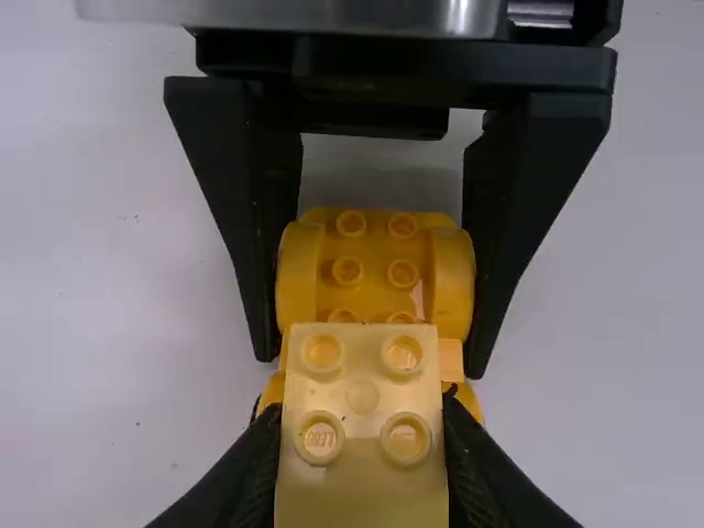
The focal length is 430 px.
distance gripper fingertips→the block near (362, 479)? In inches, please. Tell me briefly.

The block near (362, 479) lies roughly 0.6 inches from the fingertips.

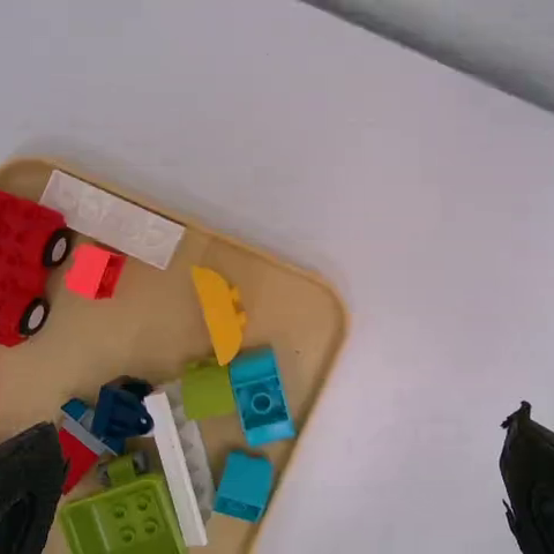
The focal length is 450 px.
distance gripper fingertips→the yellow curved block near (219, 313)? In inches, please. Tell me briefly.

The yellow curved block near (219, 313) lies roughly 7.7 inches from the fingertips.

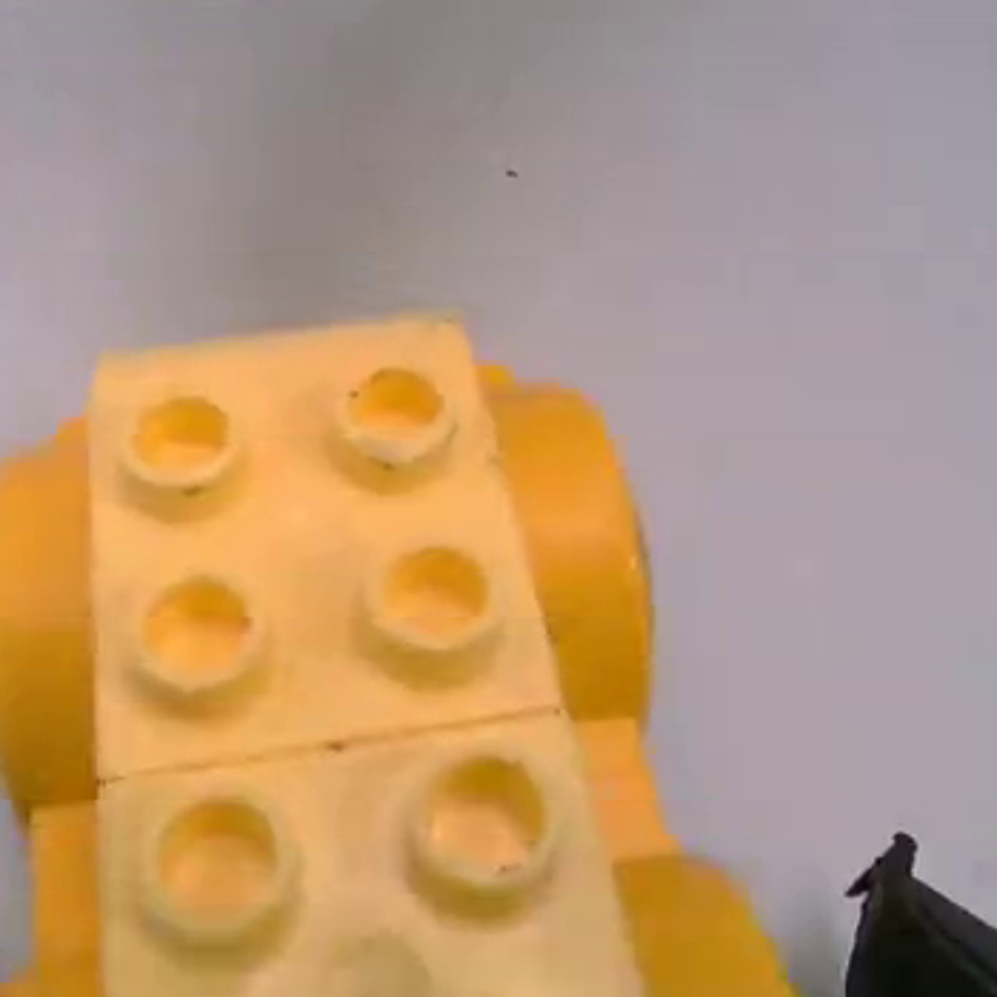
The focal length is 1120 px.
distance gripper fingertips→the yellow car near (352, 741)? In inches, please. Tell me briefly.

The yellow car near (352, 741) lies roughly 1.2 inches from the fingertips.

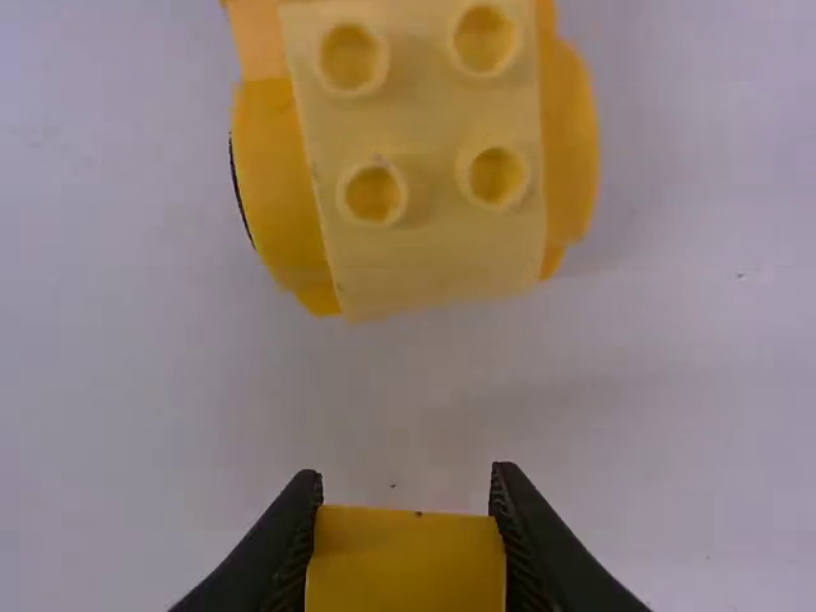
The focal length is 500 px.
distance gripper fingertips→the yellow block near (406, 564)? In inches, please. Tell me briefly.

The yellow block near (406, 564) lies roughly 0.6 inches from the fingertips.

